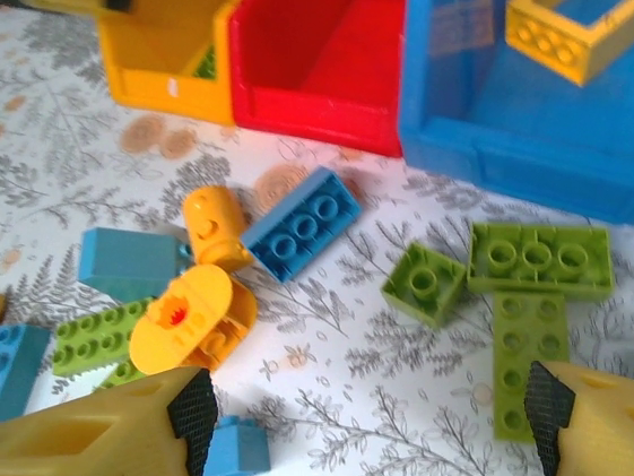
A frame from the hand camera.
Q1. Does a tool sliding straight from the long green brick located at (94, 340) to the blue brick located at (320, 208) move toward the image's right edge? Return JSON.
A1. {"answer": "yes"}

Q2. If the blue bin located at (618, 165) were pushed sideways toward the image's middle, would it go left or right? Return JSON.
A2. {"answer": "left"}

Q3. Suppose the blue brick located at (320, 208) and the long green brick located at (94, 340) swapped spots. In the image, which side of the blue brick located at (320, 208) would the long green brick located at (94, 340) then be on: right or left? Return JSON.
A3. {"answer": "right"}

Q4. Suppose the yellow-orange bin located at (154, 48) gets bumped rightward in the photo. Does that move it toward the centre? Return JSON.
A4. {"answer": "yes"}

Q5. Ranking the objects by how close they appear to the image's bottom edge, closest first, does the blue brick located at (320, 208) rank above the long green brick located at (94, 340)? Return JSON.
A5. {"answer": "no"}

